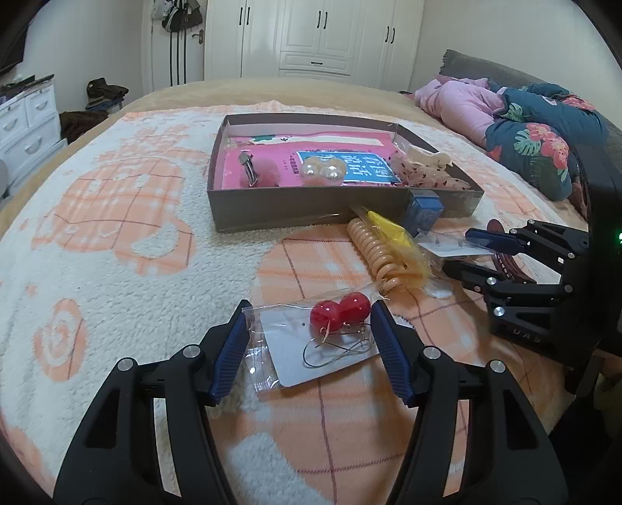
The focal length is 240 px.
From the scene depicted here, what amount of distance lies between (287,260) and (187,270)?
0.072m

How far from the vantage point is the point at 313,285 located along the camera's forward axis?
153 millimetres

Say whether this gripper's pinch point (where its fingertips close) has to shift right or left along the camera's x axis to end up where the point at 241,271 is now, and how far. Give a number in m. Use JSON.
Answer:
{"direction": "left", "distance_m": 0.046}

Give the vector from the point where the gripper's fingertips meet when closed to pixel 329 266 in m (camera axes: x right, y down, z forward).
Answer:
(0.014, -0.021, 0.039)

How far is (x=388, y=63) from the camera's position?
6.751ft

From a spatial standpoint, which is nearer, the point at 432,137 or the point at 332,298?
the point at 332,298

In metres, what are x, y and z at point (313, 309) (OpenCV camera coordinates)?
(0.001, 0.030, 0.113)

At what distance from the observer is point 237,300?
0.136 meters

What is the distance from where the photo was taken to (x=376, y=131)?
377 millimetres

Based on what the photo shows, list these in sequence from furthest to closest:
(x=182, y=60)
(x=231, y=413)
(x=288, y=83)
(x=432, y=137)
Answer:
1. (x=182, y=60)
2. (x=288, y=83)
3. (x=432, y=137)
4. (x=231, y=413)

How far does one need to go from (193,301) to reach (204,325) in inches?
0.75

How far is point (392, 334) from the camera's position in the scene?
0.284ft

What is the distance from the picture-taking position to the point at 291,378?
0.323ft

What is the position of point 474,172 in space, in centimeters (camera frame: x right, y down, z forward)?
(32.0, -14.7, 37.3)

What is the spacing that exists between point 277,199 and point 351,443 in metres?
0.163

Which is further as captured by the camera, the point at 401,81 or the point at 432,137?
the point at 401,81

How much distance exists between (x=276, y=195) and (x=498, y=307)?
169 mm

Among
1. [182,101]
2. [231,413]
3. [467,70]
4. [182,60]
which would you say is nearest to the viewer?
[231,413]

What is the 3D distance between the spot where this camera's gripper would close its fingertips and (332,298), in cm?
2.1

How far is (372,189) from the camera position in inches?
7.38

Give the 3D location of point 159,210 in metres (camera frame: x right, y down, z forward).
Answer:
(-0.142, -0.035, 0.190)

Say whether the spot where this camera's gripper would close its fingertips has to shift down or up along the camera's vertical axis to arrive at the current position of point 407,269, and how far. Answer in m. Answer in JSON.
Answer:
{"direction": "up", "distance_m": 0.021}

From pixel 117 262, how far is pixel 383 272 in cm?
19.5

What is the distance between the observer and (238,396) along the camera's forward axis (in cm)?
9.4

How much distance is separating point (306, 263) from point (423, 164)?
20.3 cm

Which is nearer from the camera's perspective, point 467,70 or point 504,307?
point 504,307

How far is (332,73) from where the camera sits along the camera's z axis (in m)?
2.108
